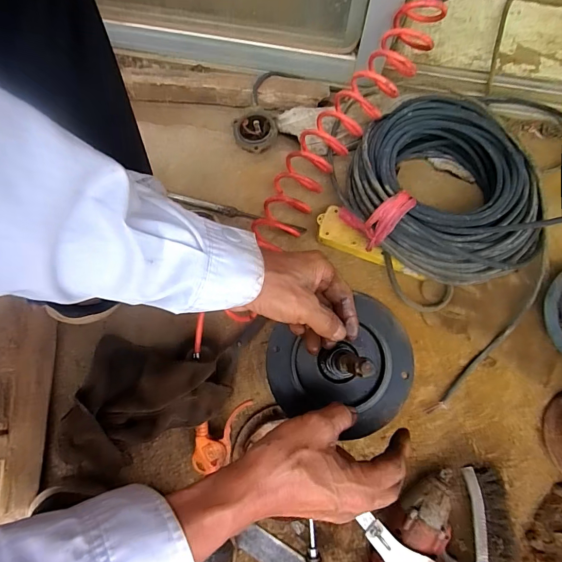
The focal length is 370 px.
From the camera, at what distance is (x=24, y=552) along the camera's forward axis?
224mm

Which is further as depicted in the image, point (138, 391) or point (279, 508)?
point (138, 391)

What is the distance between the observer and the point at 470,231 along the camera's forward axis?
1.619ft

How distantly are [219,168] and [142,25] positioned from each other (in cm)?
30.6

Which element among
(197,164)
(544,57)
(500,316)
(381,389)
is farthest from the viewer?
(544,57)

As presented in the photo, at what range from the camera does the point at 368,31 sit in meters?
0.594

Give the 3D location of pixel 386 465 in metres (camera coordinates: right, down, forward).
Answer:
(0.081, 0.142, 0.286)

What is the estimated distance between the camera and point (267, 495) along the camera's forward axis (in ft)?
0.852

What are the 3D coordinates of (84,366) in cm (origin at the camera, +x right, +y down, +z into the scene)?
(-30.1, 13.1, 57.2)

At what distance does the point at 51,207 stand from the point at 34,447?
0.478m

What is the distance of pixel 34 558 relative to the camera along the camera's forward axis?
0.221m

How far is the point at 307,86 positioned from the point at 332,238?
12.14 inches

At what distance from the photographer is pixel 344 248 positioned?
1.882 ft

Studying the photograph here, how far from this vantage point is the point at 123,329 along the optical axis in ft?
1.925

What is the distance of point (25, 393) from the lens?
0.521 m

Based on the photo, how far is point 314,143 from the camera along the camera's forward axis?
0.619 metres

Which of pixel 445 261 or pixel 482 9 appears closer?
pixel 445 261

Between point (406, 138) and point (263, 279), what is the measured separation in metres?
0.397

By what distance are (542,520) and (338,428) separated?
1.450 ft

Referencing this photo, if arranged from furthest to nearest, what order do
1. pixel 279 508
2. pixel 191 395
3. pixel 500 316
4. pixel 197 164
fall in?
pixel 197 164 → pixel 500 316 → pixel 191 395 → pixel 279 508

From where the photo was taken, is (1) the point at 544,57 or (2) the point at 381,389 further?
(1) the point at 544,57

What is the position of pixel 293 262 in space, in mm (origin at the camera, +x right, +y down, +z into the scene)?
(11, -16, 322)

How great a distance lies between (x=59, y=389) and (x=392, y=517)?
1.659 feet
